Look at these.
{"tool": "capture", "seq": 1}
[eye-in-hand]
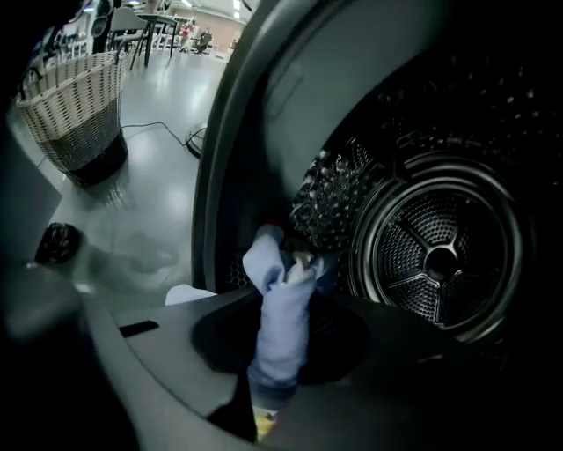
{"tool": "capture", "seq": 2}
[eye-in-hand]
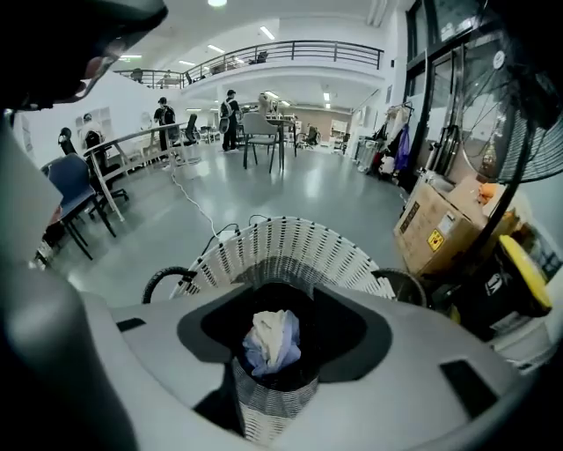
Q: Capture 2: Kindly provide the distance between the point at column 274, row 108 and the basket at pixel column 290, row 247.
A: It's about 567.3 cm.
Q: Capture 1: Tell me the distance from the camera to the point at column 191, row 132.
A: It's about 56.3 cm away.
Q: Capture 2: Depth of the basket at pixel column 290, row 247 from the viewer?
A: 39.0 cm from the camera.
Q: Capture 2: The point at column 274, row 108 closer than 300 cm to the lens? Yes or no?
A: no
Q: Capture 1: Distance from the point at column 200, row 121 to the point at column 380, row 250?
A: roughly 118.2 cm
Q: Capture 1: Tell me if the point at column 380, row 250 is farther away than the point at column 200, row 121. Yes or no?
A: no
